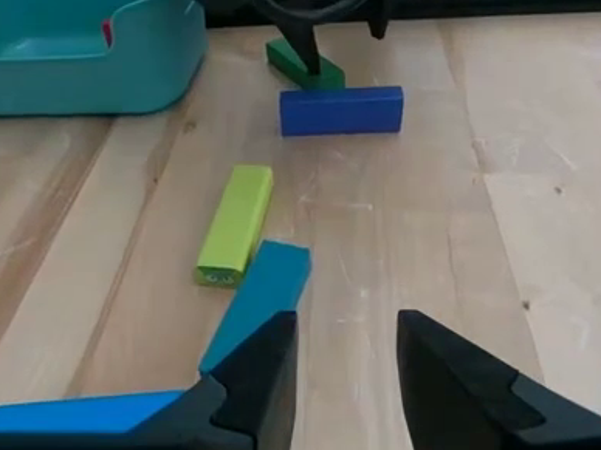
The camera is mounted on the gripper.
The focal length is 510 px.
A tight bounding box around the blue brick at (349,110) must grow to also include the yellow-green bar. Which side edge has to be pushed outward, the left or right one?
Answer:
left
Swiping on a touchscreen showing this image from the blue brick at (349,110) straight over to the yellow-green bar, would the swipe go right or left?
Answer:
left
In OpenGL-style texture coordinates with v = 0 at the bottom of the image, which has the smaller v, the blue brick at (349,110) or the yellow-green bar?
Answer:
the yellow-green bar
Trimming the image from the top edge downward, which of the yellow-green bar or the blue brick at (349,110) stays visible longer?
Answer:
the yellow-green bar
